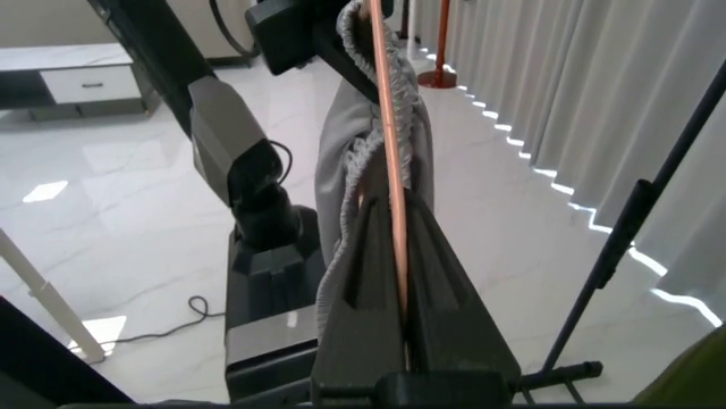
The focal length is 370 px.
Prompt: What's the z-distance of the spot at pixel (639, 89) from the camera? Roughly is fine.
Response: 55 inches

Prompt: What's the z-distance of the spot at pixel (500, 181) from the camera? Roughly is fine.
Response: 77 inches

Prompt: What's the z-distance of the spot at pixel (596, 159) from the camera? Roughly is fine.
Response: 65 inches

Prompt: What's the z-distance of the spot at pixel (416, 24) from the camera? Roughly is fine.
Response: 138 inches

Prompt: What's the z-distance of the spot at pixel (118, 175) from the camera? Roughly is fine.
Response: 83 inches

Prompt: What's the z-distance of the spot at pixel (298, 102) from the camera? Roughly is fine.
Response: 109 inches

